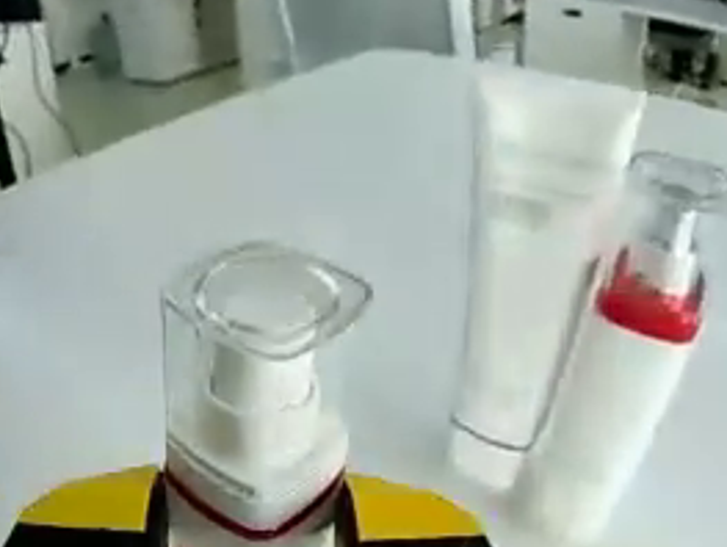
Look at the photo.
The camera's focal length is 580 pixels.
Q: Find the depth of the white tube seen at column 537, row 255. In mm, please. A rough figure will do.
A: 194
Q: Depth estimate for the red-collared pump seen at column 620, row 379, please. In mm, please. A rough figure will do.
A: 182
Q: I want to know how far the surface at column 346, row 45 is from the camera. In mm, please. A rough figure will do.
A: 1172
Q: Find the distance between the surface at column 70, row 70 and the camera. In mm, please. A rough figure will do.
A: 4026
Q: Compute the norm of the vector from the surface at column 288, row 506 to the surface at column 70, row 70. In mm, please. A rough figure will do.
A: 4837
